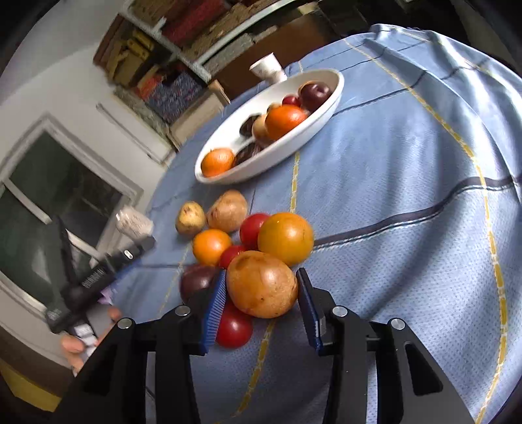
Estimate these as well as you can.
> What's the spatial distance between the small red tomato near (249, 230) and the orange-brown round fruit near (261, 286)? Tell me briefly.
65 mm
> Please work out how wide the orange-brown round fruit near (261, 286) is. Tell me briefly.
41 mm or so.
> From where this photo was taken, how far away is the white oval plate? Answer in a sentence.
I'd estimate 348 mm.
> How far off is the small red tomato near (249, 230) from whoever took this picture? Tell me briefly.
Estimated at 155 mm.
